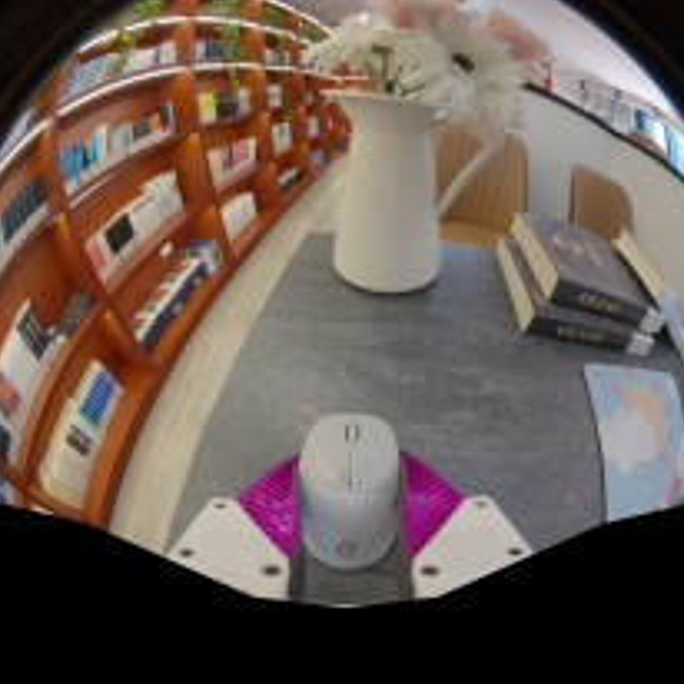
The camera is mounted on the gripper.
distance from camera to point <217, 157> ... 136.6 cm
point <579, 449> observed depth ... 17.1 cm
depth of point <287, 522> ... 8.8 cm
dist point <217, 157> to point <287, 522> ... 188.6 cm
point <479, 522> range from camera ... 7.8 cm
closer one (point <310, 174>, point <456, 366>) ... point <456, 366>
